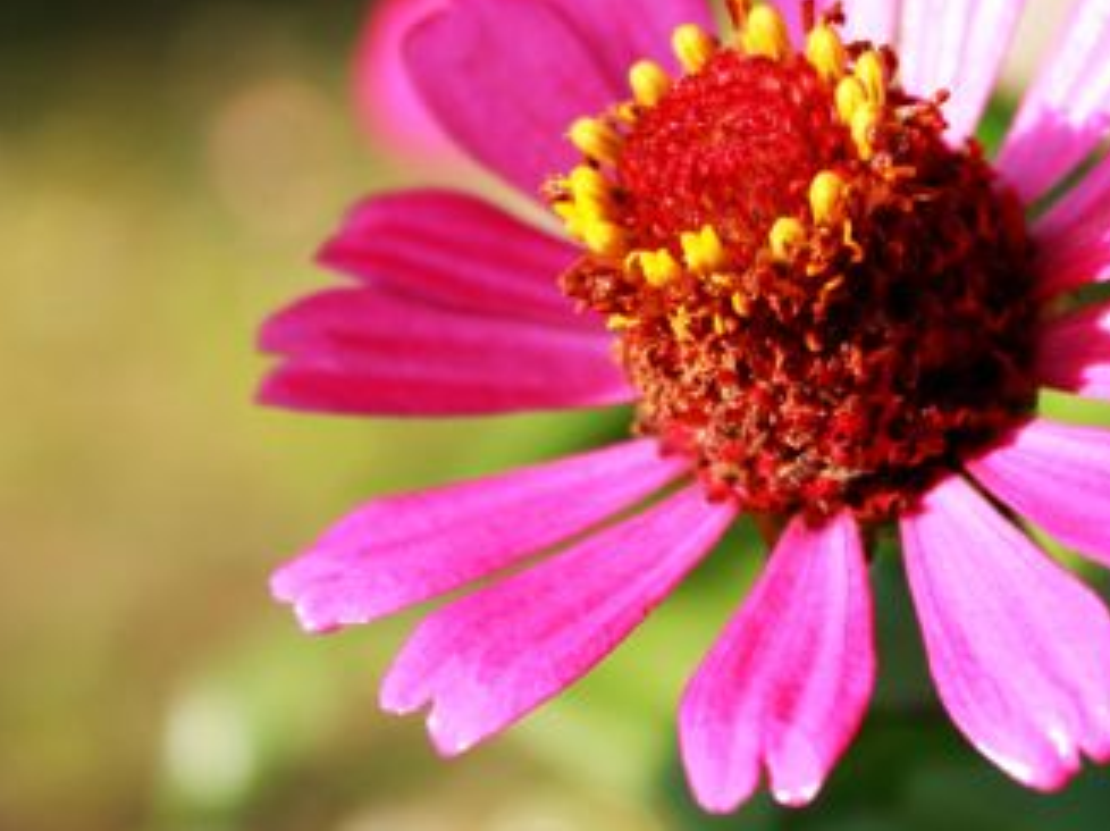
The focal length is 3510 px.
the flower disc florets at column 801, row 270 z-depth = 6.1 inches
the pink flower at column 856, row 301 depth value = 6.2 inches
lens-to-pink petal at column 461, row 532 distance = 6.0 inches
